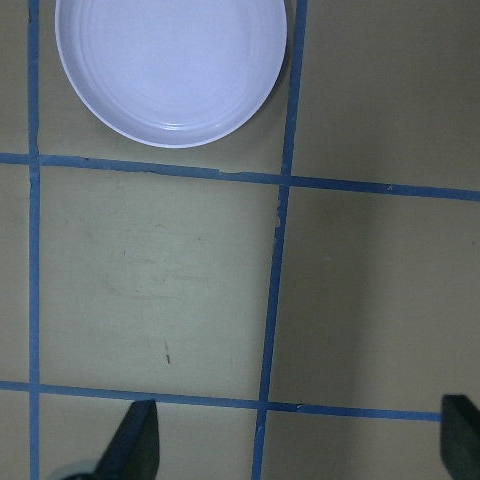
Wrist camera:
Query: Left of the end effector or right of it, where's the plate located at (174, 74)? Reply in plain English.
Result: Horizontally, the plate located at (174, 74) is offset from the gripper to the left.
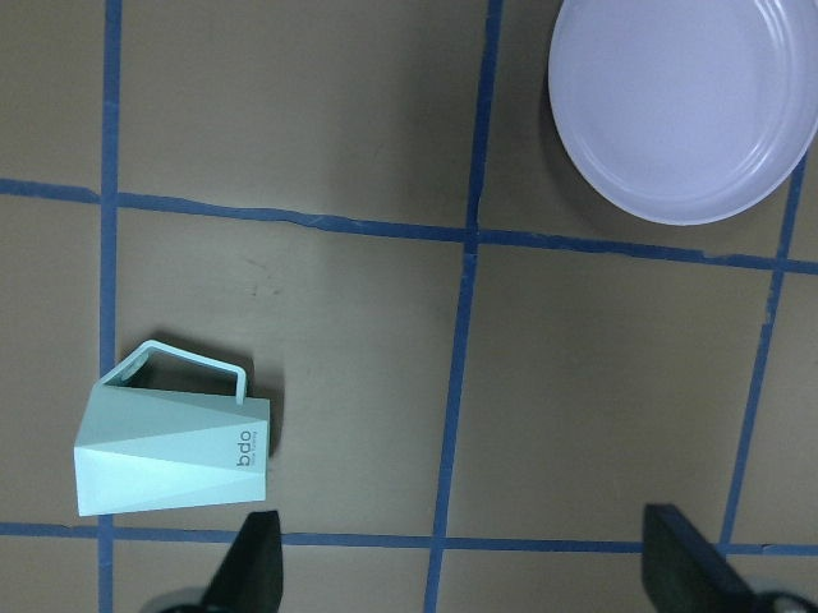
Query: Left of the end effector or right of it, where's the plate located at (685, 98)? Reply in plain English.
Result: Horizontally, the plate located at (685, 98) is offset from the gripper to the right.
